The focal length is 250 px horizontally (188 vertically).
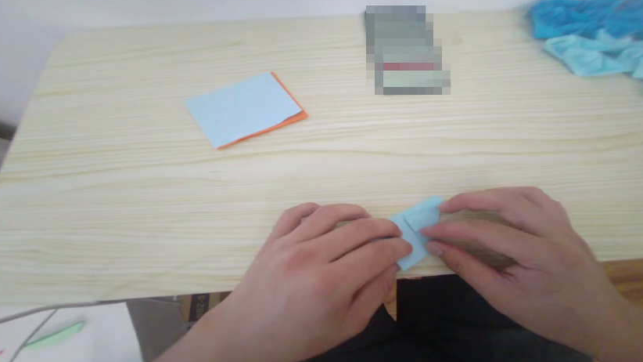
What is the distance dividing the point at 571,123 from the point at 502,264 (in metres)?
0.218

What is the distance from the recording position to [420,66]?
0.257 metres

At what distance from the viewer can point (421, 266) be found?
21.2 cm

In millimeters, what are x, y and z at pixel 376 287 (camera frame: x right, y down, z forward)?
(40, 98, 179)

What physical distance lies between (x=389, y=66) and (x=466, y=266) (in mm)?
271

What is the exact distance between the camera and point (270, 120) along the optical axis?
0.254m

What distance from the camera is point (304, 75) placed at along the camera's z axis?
0.273m

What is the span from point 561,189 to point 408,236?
0.168m

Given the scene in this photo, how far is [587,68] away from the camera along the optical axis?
241 millimetres

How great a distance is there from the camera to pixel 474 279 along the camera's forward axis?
0.179 m

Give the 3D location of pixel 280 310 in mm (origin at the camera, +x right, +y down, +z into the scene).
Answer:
(-23, 97, 153)

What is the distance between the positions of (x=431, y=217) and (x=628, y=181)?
214 mm

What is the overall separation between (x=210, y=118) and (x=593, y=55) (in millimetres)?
428

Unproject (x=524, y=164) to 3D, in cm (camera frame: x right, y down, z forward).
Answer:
(20.3, -2.2, 22.9)

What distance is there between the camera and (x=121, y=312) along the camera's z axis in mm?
499

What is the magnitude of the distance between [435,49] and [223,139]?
0.864 ft

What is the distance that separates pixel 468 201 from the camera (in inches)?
7.36

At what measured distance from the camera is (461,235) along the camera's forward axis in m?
0.179
